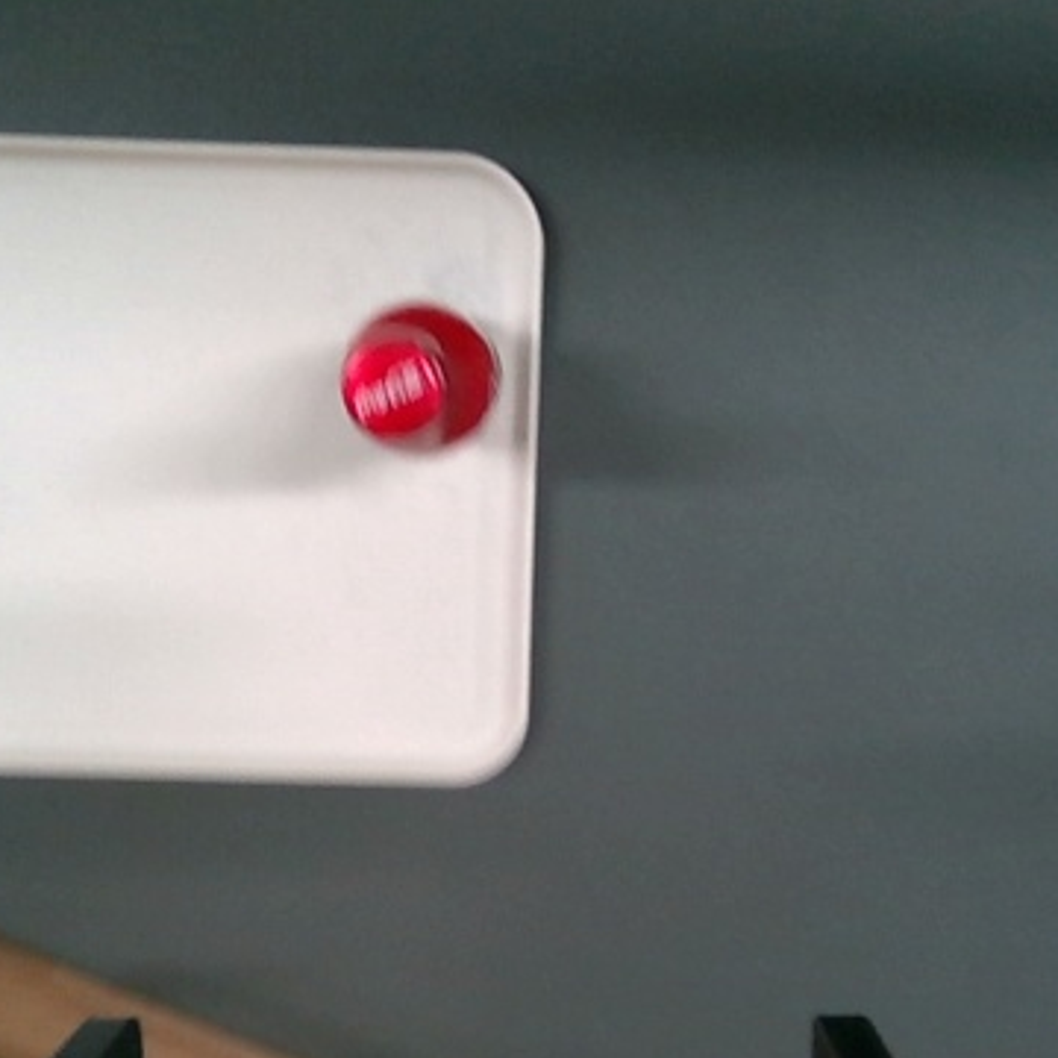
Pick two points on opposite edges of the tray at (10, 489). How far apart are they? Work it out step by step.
True size ≈ 27.1 cm
Edge pixels: (48, 770), (68, 138)
Size in pixels = √((68 - 48)² + (770 - 138)²) = 632 px
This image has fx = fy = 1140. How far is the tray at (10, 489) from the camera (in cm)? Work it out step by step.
Depth = focal length · true size / size in pixels = 1140 · 27.1 / 632 = 48.9 cm
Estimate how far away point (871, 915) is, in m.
0.554
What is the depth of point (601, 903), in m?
0.547
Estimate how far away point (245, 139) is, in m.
0.454
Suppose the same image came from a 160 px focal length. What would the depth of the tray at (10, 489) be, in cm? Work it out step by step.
Depth = focal length · true size / size in pixels = 160 · 27.1 / 632 = 6.9 cm
